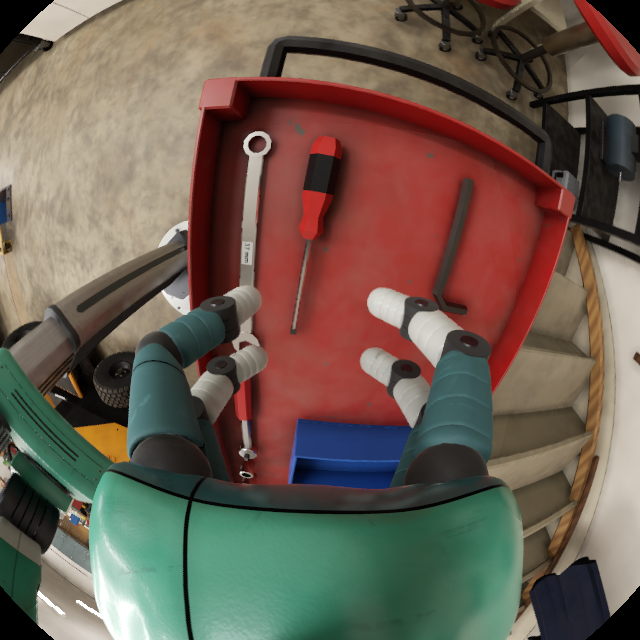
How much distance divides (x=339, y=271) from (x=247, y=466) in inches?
15.87

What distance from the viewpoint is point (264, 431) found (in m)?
0.39

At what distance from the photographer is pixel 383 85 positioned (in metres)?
0.67

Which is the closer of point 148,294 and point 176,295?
point 148,294

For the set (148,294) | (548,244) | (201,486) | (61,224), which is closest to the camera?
(201,486)

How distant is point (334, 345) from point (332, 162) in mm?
202

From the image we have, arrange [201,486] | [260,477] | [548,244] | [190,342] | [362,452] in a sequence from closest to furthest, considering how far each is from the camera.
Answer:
[201,486] < [190,342] < [548,244] < [362,452] < [260,477]

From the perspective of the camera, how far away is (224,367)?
12.0 cm

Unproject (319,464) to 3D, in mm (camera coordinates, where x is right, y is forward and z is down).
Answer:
(-1, 427, 278)

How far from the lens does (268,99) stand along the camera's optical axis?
0.17 m

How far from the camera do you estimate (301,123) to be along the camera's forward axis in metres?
0.19

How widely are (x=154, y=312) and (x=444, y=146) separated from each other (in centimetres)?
139.9

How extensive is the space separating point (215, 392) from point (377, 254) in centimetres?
20.6

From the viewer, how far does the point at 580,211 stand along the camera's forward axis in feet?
1.62

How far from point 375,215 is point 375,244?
0.099ft

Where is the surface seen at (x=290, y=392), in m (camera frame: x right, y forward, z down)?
(-0.041, 0.339, 0.101)

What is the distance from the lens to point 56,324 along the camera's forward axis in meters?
0.30

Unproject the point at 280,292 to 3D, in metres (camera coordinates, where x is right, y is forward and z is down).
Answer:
(-0.043, 0.269, -0.030)

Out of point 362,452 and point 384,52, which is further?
point 362,452

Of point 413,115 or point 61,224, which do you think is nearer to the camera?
point 413,115

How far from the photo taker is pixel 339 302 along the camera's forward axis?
0.28 m

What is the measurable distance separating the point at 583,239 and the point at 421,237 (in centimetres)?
120.9

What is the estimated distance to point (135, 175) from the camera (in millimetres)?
806
